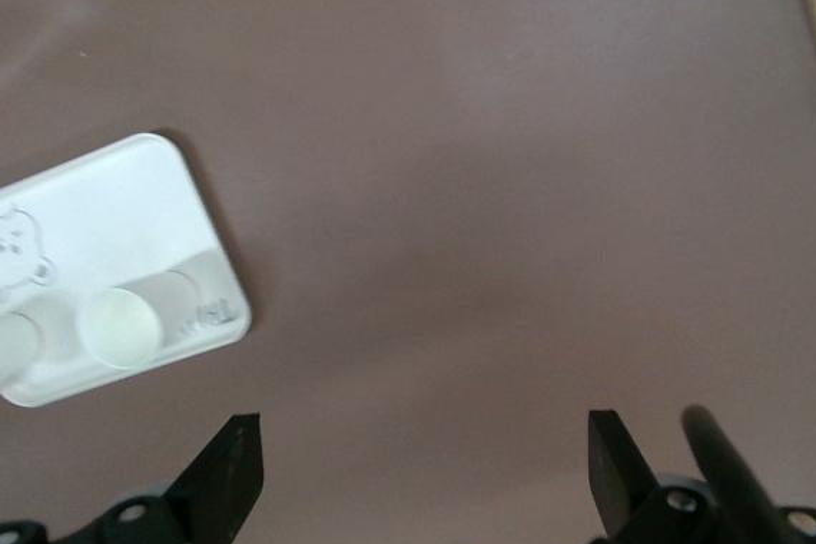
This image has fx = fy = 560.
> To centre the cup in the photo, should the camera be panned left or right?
left
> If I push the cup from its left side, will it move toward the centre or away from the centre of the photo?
toward the centre
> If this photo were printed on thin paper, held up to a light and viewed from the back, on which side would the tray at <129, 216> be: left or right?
right
